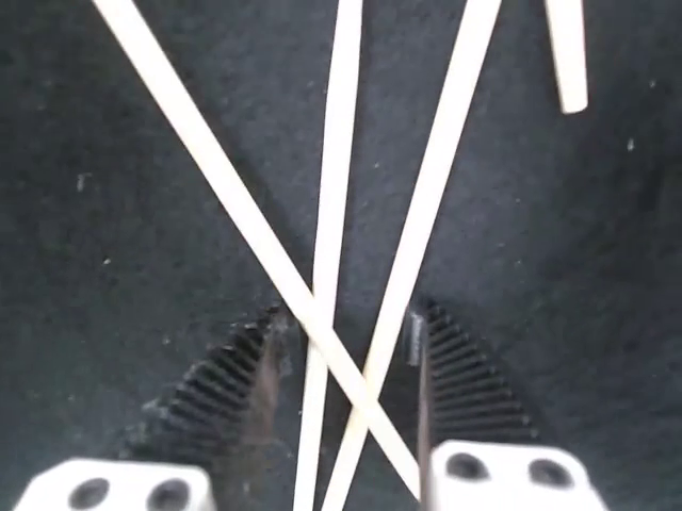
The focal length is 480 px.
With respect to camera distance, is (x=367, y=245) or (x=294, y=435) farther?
(x=294, y=435)

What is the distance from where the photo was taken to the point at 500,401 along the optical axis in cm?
9.1

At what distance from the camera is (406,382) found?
0.421ft

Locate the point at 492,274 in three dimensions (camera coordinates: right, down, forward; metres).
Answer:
(0.037, 0.006, 0.115)

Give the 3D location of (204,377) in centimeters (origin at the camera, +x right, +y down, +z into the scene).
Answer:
(-2.6, 2.6, 9.7)

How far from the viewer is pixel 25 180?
0.346ft

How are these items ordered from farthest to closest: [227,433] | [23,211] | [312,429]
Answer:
[312,429] → [23,211] → [227,433]

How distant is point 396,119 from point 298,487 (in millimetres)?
109

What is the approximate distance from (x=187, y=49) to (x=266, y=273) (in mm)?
50

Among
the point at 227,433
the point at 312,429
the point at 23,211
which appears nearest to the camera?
the point at 227,433

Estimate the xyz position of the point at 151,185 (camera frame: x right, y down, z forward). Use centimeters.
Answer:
(-4.0, -1.4, 10.6)

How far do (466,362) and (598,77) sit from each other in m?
0.063

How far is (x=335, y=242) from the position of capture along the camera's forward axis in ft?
0.362

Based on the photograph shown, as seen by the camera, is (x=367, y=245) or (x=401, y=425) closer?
(x=367, y=245)

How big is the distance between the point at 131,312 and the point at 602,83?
11.6 centimetres

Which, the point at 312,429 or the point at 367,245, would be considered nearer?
the point at 367,245

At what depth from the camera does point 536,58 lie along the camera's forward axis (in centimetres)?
9.5

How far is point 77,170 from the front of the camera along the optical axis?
0.342ft

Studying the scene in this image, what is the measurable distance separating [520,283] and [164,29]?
0.095 meters

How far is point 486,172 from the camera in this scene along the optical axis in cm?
10.4

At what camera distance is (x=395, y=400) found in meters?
0.131

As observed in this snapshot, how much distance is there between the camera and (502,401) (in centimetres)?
9.1

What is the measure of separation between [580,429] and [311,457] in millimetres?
76
